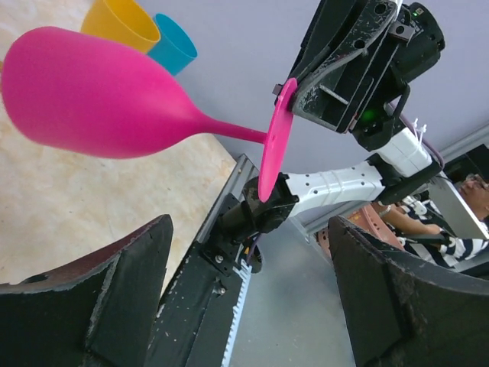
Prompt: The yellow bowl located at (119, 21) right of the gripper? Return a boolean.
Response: false

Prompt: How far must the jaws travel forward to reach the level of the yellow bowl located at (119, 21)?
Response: 280 mm

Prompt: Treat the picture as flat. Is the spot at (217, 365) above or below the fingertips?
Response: below

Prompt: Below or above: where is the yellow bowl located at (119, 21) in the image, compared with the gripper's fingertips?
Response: above

